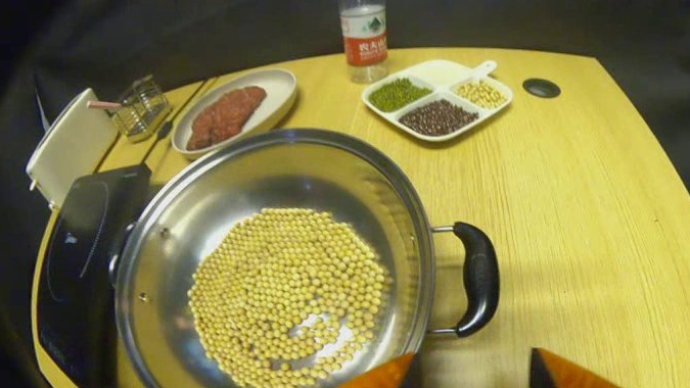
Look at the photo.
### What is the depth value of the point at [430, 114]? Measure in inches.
14.0

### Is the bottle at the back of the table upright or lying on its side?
It is upright.

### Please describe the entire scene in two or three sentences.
A large metal pot with black handles holds a layer of round, pale yellow beans in the foreground of a light wooden table. Behind it are a plate of reddish meat, a clear bottle with a red and white label, and a white divided dish holding green, dark and yellowish foods. A black cooktop and a small wire basket are on the left, and the background is dark.

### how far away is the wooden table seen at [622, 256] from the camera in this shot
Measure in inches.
7.4

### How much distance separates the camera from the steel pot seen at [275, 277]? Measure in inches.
10.2

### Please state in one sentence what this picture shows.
The picture shows a metal pot containing pale yellow beans on a light wooden table, with a plate of raw meat, a divided dish of beans and grains, and a bottle nearby.

